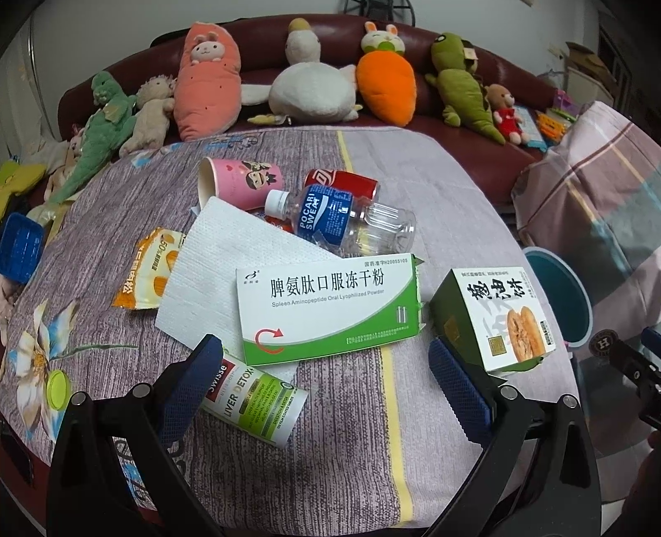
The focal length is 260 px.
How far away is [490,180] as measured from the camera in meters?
0.636

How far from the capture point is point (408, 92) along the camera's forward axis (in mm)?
769

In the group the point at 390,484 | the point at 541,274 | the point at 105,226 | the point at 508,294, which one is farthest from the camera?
the point at 541,274

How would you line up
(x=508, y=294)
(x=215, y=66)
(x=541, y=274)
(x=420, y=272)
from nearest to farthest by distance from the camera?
1. (x=508, y=294)
2. (x=420, y=272)
3. (x=541, y=274)
4. (x=215, y=66)

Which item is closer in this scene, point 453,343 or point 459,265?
point 453,343

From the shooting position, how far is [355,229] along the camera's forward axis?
0.254 m

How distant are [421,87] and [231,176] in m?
1.036

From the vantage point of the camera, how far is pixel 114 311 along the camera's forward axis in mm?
219

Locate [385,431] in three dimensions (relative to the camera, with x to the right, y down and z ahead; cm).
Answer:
(4.7, 13.7, 18.0)

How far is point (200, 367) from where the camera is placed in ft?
0.278

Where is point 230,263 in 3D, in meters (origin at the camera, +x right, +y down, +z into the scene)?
(-0.083, -0.004, 0.201)

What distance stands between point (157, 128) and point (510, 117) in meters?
1.529

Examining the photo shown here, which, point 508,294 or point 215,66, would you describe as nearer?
point 508,294

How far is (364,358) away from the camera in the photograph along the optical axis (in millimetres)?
218

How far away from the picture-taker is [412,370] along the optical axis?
21.3 cm

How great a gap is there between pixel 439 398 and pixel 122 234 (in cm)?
49.1

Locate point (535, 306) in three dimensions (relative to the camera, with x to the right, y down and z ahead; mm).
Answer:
(194, 36, 183)

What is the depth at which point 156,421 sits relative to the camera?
54 millimetres

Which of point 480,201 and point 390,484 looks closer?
point 390,484

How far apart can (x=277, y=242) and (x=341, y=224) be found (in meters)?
0.067

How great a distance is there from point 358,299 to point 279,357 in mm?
75

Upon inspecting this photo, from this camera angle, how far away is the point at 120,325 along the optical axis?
0.691ft

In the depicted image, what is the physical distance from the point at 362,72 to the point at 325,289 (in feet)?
3.146
